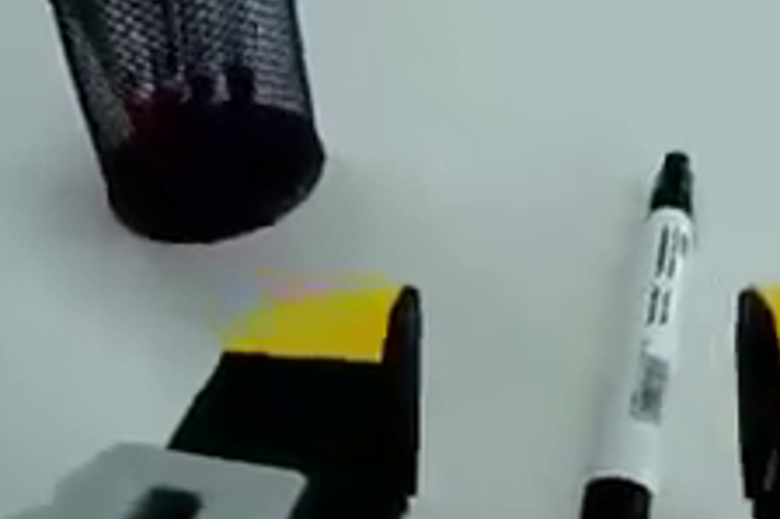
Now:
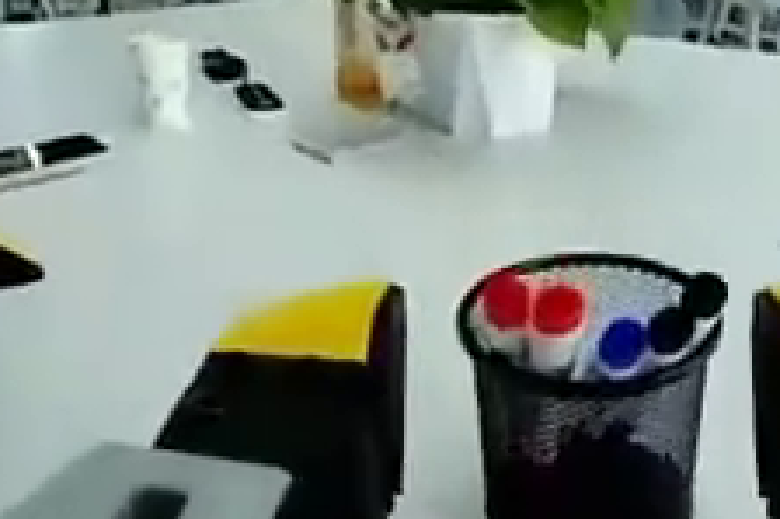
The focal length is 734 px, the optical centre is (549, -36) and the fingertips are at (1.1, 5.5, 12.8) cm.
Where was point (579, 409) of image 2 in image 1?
[152, 6]
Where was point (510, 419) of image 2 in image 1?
[96, 52]
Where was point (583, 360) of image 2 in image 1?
out of view
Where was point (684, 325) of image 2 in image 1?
out of view
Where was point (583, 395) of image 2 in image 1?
out of view
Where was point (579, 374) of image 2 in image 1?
out of view
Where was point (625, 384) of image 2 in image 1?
out of view
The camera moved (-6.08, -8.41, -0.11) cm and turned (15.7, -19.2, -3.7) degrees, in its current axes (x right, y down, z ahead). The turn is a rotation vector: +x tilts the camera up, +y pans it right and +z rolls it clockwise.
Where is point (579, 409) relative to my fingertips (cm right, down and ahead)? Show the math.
In image 1: (152, 6)
Lens distortion: too large to triangulate
Depth: about 18.9 cm
Right of the camera: about 0.9 cm
Down from the camera: about 13.2 cm
Offset = (right, down, depth) - fingertips = (0.9, 13.2, 18.9) - (1.1, 5.5, 12.8) = (-0.2, 7.7, 6.1) cm
Would the fingertips close on that exact spot? no
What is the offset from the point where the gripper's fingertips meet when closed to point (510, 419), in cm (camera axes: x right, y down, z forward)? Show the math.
In image 1: (96, 52)
Lens distortion: too large to triangulate
Depth: about 19.9 cm
Right of the camera: about -1.3 cm
Down from the camera: about 14.3 cm
Offset = (right, down, depth) - fingertips = (-1.3, 14.3, 19.9) - (1.1, 5.5, 12.8) = (-2.4, 8.8, 7.1) cm
Would the fingertips close on that exact spot? no
